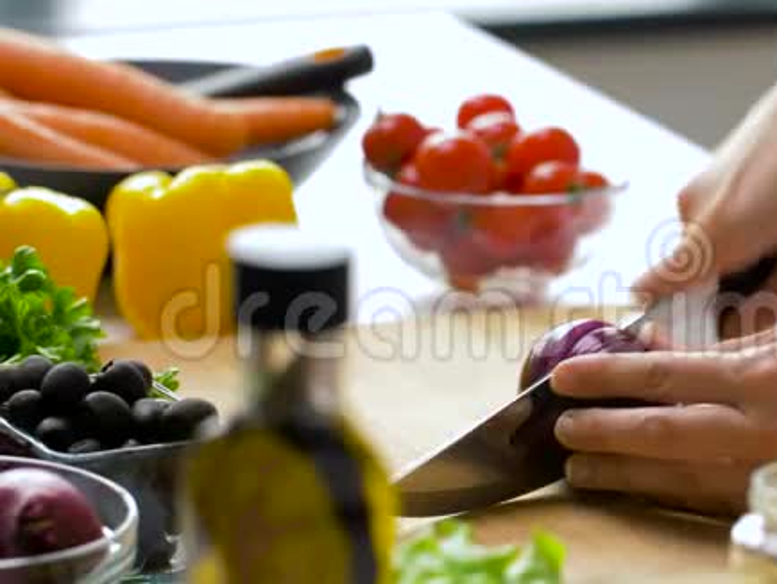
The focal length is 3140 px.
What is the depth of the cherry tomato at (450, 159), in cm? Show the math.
Edges: (414, 163), (494, 163)
Real size ≈ 3.9 cm
Apparent size = 494 - 414 = 80 px
Distance = focal length × real size / apparent size = 3140 × 3.9 / 80 = 153.1 cm
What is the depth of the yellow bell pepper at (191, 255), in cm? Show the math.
Edges: (105, 216), (296, 216)
Real size ≈ 8.9 cm
Apparent size = 296 - 105 = 191 px
Distance = focal length × real size / apparent size = 3140 × 8.9 / 191 = 146.3 cm
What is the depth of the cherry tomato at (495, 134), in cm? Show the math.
Edges: (469, 121), (505, 152)
Real size ≈ 2.4 cm
Apparent size = √((505 - 469)² + (152 - 121)²) = 48 px
Distance = focal length × real size / apparent size = 3140 × 2.4 / 48 = 157.0 cm
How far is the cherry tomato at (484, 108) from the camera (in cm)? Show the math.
Edges: (456, 119), (513, 107)
Real size ≈ 3.0 cm
Apparent size = √((513 - 456)² + (119 - 107)²) = 58 px
Distance = focal length × real size / apparent size = 3140 × 3.0 / 58 = 162.4 cm
